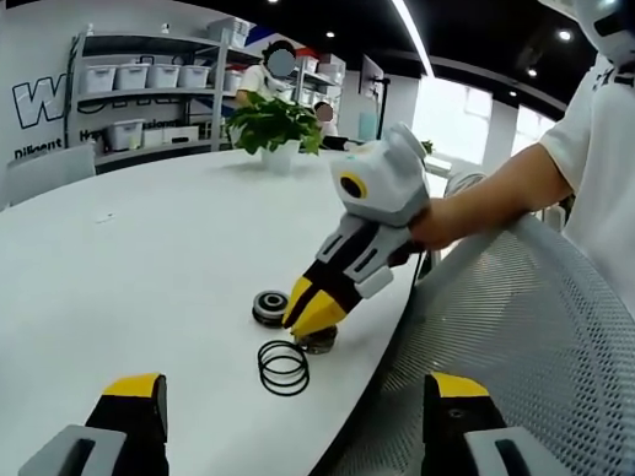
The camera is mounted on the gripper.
Which one is more distant from the lens: point x=377, y=117 or the potted plant at x=275, y=122? Tell me briefly.
=> Point x=377, y=117 is deeper.
Say the depth of point x=208, y=70. Report lengths in meters. Tell me briefly.
=> The depth is 2.01 m.
How far from the camera would you say point x=416, y=86 is? Report lengths in meters. Tell me briefly.
=> Point x=416, y=86 sits about 4.90 m away.
When you look at this photo, can you tell me which of the two, point x=308, y=77 or point x=373, y=410, is positioned farther away from the camera that took it? Tell me briefly.
=> Point x=308, y=77 sits farther back.
dist point x=466, y=65 to point x=308, y=77? Report lengths in meters. Tell me briefly.
=> approx 3.10 m
Is point x=466, y=65 at less than 2 m from the camera?
=> no
